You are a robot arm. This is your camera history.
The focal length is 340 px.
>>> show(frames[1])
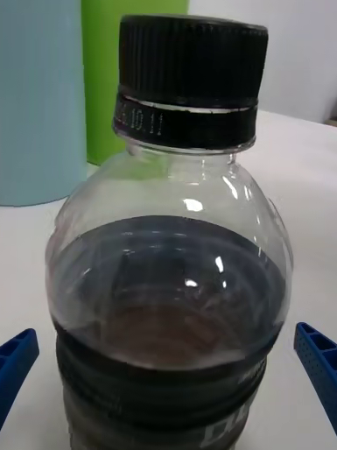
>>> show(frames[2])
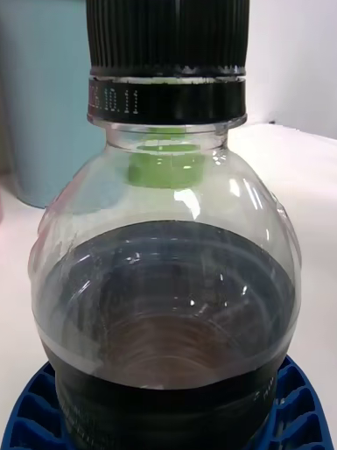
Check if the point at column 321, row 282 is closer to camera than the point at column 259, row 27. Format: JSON {"answer": true}
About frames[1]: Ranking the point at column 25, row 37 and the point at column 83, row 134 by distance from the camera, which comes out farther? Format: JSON {"answer": "point at column 83, row 134"}
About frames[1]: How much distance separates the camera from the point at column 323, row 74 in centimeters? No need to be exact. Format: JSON {"answer_cm": 113}
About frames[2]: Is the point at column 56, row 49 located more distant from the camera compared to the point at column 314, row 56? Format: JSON {"answer": false}
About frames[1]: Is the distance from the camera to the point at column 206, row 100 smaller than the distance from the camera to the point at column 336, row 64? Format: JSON {"answer": true}
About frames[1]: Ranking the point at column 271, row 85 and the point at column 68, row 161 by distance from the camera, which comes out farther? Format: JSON {"answer": "point at column 271, row 85"}
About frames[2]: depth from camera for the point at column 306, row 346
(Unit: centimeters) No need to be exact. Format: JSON {"answer_cm": 25}
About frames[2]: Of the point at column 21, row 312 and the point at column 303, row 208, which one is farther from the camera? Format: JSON {"answer": "point at column 303, row 208"}
